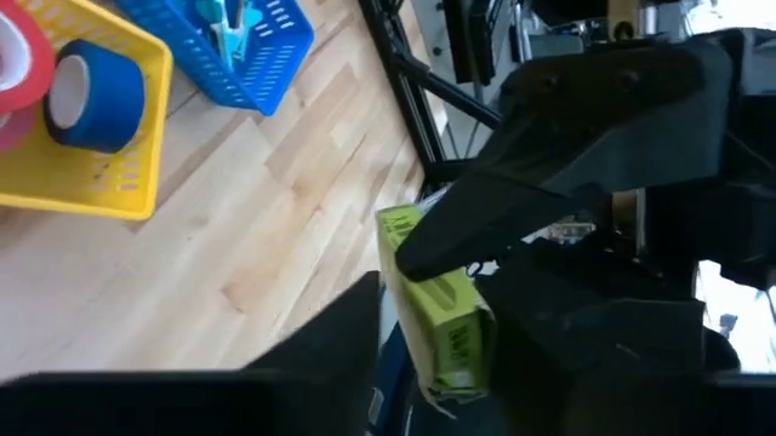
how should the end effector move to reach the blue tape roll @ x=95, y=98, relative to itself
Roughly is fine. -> left by 17 cm; up by 5 cm; forward by 12 cm
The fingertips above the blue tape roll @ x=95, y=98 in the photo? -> no
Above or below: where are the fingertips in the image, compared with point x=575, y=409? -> above
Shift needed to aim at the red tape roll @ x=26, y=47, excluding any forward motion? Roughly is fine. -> left by 19 cm; up by 7 cm
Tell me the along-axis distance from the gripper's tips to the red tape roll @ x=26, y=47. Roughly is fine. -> 11 cm
